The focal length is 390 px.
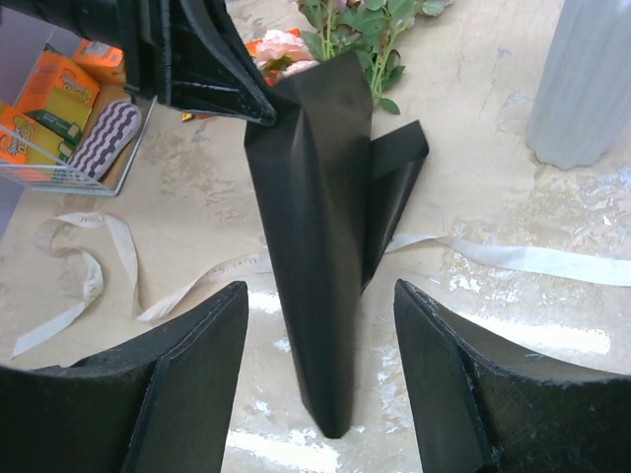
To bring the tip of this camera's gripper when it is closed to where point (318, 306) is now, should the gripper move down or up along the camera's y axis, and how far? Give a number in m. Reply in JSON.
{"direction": "down", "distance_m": 0.037}

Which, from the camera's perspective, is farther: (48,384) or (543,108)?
(543,108)

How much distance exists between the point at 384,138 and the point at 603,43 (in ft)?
0.796

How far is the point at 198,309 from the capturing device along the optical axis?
0.111 meters

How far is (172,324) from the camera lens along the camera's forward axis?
3.88 inches

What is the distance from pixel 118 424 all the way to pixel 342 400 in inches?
12.63

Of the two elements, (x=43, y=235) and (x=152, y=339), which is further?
(x=43, y=235)

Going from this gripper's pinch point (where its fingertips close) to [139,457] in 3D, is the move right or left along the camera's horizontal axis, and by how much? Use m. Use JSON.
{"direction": "left", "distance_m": 0.031}

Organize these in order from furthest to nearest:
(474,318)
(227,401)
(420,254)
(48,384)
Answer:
(420,254), (474,318), (227,401), (48,384)

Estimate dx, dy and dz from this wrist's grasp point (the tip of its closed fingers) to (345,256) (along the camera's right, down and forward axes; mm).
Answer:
(21, -5, 198)

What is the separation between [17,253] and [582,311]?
78.0cm

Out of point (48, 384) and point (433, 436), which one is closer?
point (48, 384)

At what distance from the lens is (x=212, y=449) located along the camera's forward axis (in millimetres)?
103

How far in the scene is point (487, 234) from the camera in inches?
15.91

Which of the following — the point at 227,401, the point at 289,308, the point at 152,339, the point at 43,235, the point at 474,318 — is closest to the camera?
the point at 152,339

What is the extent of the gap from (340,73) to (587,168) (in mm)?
270

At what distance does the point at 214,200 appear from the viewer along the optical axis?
532 millimetres

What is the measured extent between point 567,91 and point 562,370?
12.97 inches

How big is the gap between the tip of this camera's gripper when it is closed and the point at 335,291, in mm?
187

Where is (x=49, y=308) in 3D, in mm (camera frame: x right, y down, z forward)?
(-397, 96, 555)

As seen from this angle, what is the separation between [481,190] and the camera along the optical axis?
1.384ft

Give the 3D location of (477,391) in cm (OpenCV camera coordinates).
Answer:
(2.8, 2.7, 7.0)

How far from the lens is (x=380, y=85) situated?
492 mm

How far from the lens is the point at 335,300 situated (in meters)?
0.335

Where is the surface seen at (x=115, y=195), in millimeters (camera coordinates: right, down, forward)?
(-319, -72, 592)

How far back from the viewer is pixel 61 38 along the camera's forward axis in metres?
0.710

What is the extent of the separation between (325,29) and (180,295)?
393mm
